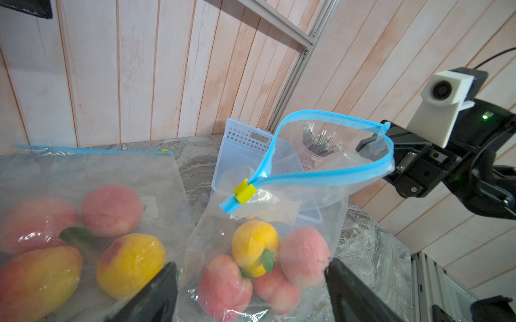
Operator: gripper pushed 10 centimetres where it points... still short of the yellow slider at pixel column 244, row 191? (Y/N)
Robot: N.
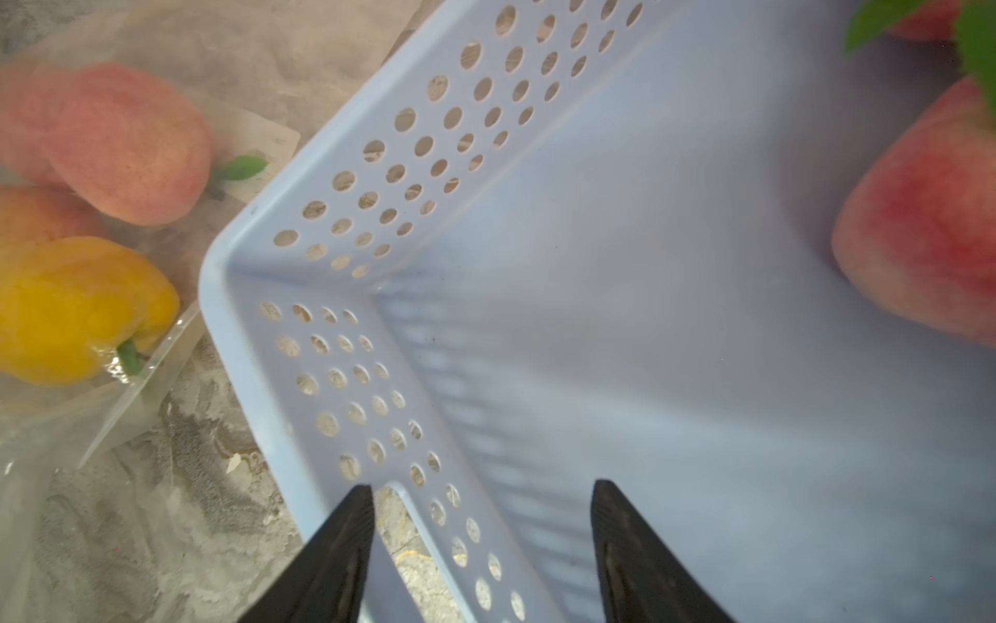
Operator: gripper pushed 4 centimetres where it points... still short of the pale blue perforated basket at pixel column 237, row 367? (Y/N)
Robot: N.
